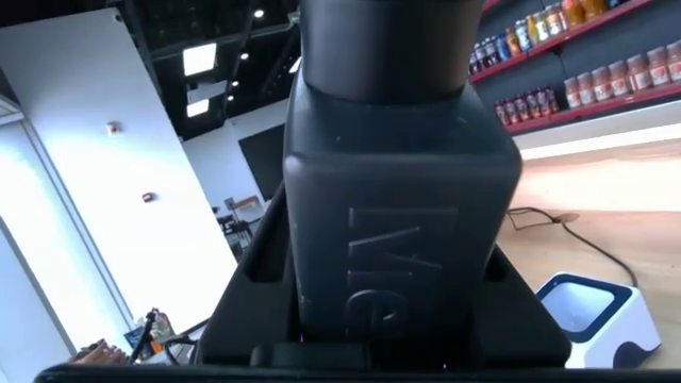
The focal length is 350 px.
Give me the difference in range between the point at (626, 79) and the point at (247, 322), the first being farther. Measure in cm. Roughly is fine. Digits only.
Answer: 163
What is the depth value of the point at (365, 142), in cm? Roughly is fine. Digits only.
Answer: 5
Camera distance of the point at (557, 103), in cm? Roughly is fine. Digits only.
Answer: 204
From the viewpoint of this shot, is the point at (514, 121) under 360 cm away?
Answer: yes
